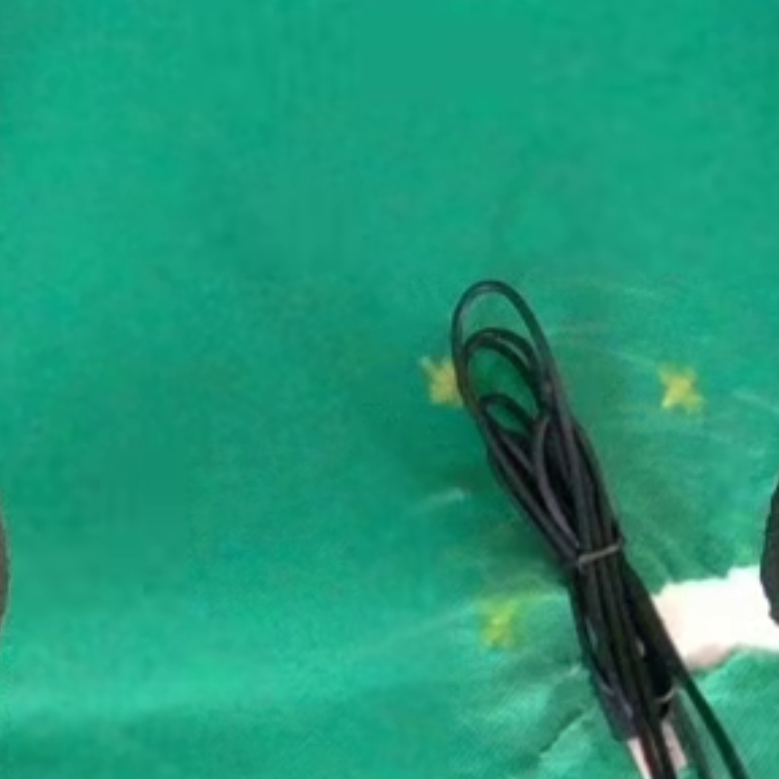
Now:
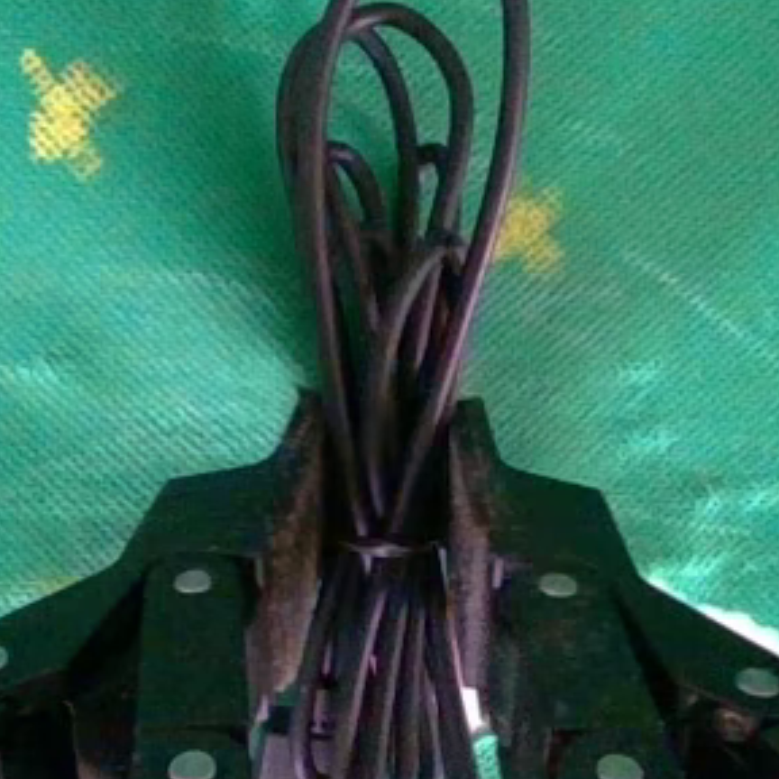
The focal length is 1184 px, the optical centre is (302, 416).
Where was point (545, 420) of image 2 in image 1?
[717, 482]
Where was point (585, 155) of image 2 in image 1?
[701, 349]
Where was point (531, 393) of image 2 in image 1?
[705, 470]
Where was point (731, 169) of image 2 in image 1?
[777, 343]
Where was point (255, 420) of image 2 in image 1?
hidden
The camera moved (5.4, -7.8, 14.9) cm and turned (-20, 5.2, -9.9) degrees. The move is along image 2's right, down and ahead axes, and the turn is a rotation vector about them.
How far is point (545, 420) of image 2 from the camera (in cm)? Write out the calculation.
Same point in image 1: (717, 482)
Lens distortion: small
Without the rotation = (717, 482) rotated by (20, -5.2, 9.9) degrees = (629, 128)
Parallax in y = 128 - 420 = -292 px
Pixels from centre = 128 - 416 = -288 px
Depth = (focal length × move down - pixels from centre × move ahead) / parallax = (1184 × (-7.8) - (-288) × 14.9) / (-292) = (-9235.2 - (-4291.2)) / (-292) = -4944 / (-292) = 16.9 cm
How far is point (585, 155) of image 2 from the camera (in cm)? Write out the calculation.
Same point in image 1: (701, 349)
Lens distortion: small
Without the rotation = (701, 349) rotated by (20, -5.2, 9.9) degrees = (652, -15)
Parallax in y = -15 - 155 = -170 px
Pixels from centre = -15 - 416 = -431 px
Depth = (focal length × move down - pixels from centre × move ahead) / parallax = (1184 × (-7.8) - (-431) × 14.9) / (-170) = (-9235.2 - (-6421.9)) / (-170) = -2813.3 / (-170) = 16.5 cm
